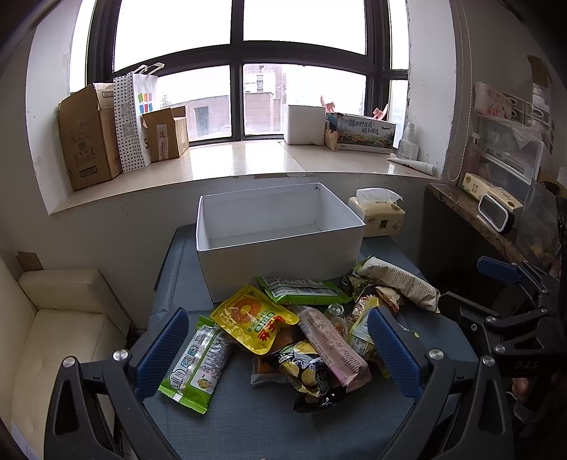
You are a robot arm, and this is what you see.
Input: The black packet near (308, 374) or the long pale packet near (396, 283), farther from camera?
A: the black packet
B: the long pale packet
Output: B: the long pale packet
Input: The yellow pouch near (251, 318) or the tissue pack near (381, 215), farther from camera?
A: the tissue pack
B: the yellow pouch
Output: A: the tissue pack
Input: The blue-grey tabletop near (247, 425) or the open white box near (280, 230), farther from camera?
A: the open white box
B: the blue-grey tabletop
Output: A: the open white box
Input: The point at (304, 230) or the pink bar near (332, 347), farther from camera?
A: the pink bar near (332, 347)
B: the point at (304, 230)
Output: B: the point at (304, 230)
